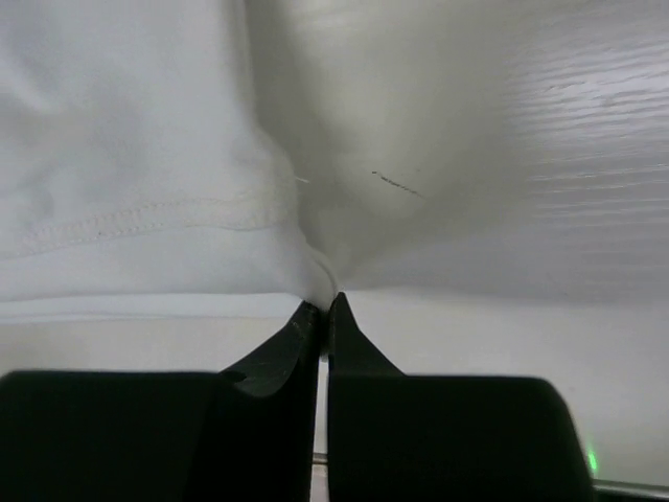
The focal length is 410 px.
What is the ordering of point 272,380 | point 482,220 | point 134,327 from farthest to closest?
1. point 134,327
2. point 482,220
3. point 272,380

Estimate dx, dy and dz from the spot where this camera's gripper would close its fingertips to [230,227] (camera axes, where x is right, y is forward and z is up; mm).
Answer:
(-36, 3, 27)

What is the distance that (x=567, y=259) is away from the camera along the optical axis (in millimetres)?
140

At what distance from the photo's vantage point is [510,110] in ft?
0.351

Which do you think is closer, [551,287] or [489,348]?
[551,287]

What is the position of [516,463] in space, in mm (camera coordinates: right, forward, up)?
(13, 30, -16)

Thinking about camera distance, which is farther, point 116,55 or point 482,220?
point 482,220

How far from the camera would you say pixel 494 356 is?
0.611 feet

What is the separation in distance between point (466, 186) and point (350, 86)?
0.152ft

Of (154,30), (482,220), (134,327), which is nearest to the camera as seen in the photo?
(154,30)

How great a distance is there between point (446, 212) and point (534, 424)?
10.7 cm

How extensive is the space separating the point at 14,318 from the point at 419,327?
234mm

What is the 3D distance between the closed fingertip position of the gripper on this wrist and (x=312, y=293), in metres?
0.023

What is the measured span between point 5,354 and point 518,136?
34.3 cm

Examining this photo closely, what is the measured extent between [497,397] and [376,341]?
163 millimetres

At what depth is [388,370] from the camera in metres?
0.080

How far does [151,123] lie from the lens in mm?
127

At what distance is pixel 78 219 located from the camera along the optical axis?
16.4cm

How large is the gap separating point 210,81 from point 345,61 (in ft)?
0.125

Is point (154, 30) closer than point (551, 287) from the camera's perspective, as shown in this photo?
Yes

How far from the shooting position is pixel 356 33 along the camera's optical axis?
100 millimetres

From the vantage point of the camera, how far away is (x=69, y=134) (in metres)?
0.134

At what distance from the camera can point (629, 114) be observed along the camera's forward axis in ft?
0.338

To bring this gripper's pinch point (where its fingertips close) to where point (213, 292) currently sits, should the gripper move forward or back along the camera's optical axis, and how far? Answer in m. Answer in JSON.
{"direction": "forward", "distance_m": 0.033}

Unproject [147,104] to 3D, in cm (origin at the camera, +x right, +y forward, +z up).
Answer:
(-5.9, 12.2, 4.3)

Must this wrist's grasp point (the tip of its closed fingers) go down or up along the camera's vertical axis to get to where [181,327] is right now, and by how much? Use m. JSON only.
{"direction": "down", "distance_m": 0.023}

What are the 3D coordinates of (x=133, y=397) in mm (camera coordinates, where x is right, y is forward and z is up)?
(-17, 33, -12)
